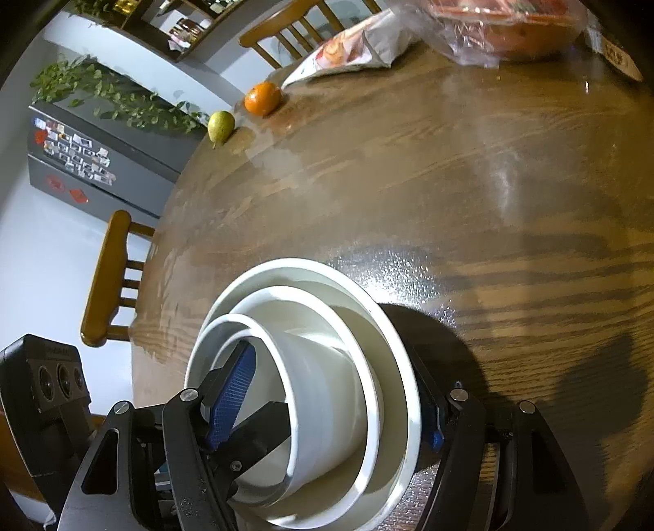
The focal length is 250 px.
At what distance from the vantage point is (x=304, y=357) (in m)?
0.094

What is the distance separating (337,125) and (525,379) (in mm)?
257

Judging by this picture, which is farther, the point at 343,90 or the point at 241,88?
the point at 241,88

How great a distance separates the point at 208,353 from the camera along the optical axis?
4.82 inches

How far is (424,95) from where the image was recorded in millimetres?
168

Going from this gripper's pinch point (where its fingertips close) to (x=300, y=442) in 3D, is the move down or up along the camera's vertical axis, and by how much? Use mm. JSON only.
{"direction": "down", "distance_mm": 19}

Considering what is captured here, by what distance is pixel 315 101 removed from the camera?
0.874 feet

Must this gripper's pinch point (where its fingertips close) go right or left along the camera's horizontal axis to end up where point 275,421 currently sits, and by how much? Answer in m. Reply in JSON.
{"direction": "left", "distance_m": 0.023}

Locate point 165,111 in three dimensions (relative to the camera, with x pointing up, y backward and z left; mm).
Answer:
(898, -924, 854)

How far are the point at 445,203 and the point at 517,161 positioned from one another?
61mm

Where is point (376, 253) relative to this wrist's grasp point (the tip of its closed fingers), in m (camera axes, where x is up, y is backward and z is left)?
(0.052, -0.024, -0.031)

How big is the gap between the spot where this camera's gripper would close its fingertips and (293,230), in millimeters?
112

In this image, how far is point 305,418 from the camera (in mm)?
78

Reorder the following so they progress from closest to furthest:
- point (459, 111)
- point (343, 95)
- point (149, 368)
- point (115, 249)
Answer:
point (459, 111), point (343, 95), point (149, 368), point (115, 249)

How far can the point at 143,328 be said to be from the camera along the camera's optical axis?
396 mm

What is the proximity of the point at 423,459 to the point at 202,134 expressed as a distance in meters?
1.626

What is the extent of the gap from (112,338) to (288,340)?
0.614 metres

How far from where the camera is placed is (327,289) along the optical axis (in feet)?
0.355

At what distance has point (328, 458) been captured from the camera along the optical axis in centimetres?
8.4

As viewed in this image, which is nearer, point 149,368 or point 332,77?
point 332,77

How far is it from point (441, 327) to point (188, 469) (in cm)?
12.2

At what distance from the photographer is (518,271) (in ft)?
0.329

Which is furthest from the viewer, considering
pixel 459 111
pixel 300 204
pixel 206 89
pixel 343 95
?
pixel 206 89

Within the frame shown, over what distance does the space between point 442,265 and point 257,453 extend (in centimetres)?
12.8

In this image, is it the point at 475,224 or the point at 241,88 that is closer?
the point at 475,224

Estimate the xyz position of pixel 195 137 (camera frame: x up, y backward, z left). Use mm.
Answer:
(811, -1137, 741)

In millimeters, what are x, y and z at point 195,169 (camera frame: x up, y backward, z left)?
(246, -474, 290)
